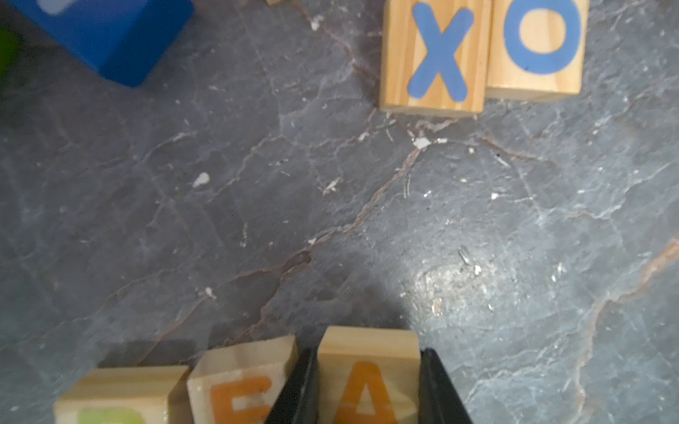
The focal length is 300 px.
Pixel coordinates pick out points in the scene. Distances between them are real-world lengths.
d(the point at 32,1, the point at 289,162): 7 centimeters
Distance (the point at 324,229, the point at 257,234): 2 centimeters
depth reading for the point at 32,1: 8 centimeters
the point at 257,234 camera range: 10 centimeters
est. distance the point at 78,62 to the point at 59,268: 6 centimeters
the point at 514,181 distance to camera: 10 centimeters
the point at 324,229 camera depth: 10 centimeters
